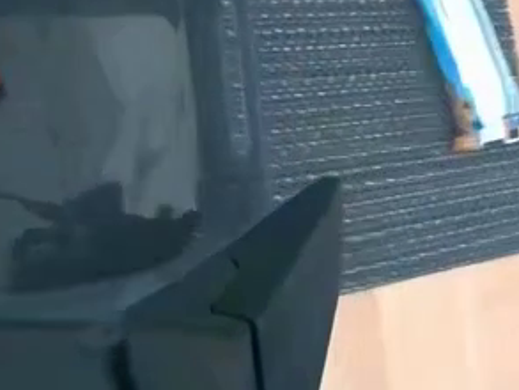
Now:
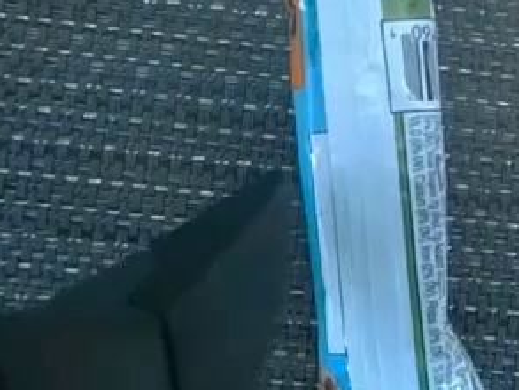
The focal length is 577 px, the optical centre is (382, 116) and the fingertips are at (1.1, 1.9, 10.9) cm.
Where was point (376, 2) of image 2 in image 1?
out of view
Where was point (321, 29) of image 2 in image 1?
out of view
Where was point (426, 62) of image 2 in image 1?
out of view
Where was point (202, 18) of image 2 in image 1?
out of view
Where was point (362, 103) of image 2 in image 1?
out of view
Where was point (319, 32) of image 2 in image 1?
out of view
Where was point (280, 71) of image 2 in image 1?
out of view
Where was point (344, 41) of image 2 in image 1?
out of view
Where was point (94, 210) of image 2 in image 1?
[325, 61]
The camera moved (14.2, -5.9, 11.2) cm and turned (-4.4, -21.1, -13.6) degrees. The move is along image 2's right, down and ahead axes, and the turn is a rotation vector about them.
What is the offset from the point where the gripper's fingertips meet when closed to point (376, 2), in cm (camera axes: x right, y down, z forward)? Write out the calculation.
In image 1: out of view, so can't triangulate
Depth by eye ≈ 12.0 cm
Right of the camera = (x - centre x) · depth / focal length = (376 - 382) · 12.0 / 577 = -0.1 cm
Down from the camera = (y - centre y) · depth / focal length = (2 - 116) · 12.0 / 577 = -2.4 cm
From the fingertips = (right, down, depth) - fingertips = (-0.1, -2.4, 12.0) - (1.1, 1.9, 10.9) = (-1.2, -4.3, 1.1) cm
Is that point where the fingertips would close? no
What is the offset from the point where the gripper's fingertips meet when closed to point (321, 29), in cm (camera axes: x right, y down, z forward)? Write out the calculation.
In image 1: out of view, so can't triangulate
Depth by eye ≈ 11.7 cm
Right of the camera = (x - centre x) · depth / focal length = (321 - 382) · 11.7 / 577 = -1.2 cm
Down from the camera = (y - centre y) · depth / focal length = (29 - 116) · 11.7 / 577 = -1.8 cm
From the fingertips = (right, down, depth) - fingertips = (-1.2, -1.8, 11.7) - (1.1, 1.9, 10.9) = (-2.3, -3.7, 0.8) cm
Is that point where the fingertips would close? no
